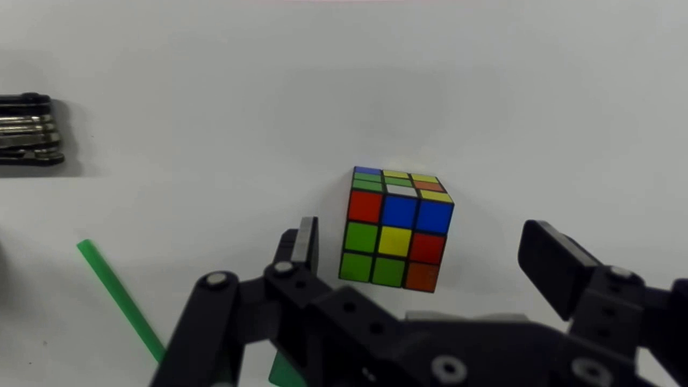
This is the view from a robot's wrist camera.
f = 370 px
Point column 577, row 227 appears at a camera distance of 9.6 in.
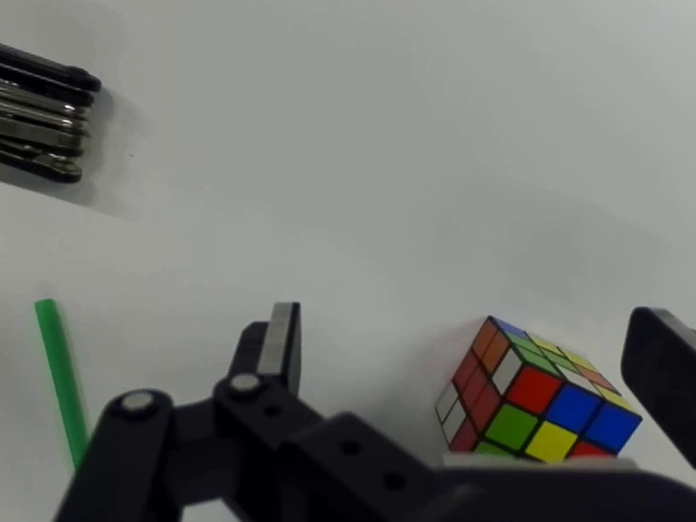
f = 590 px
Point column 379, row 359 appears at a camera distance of 11.1 in.
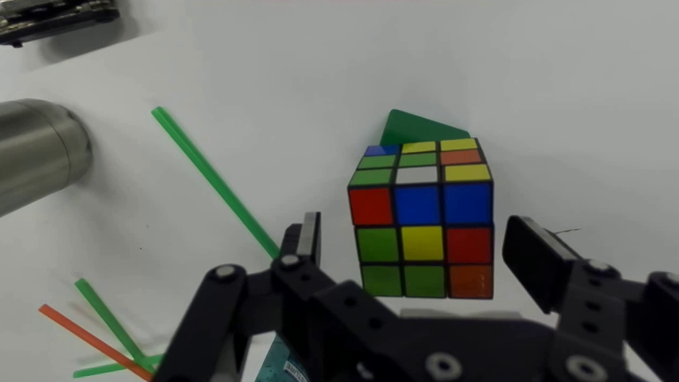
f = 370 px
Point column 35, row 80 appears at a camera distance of 10.8 in.
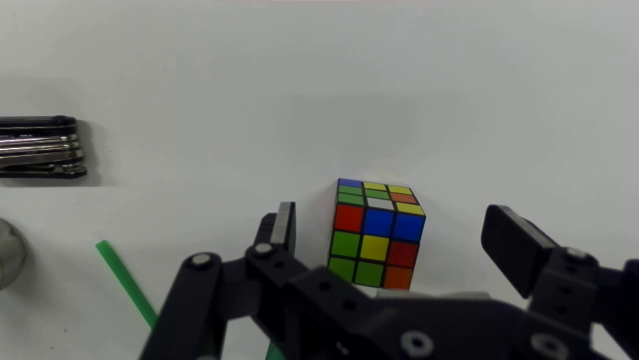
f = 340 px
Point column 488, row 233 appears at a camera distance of 6.2 in.
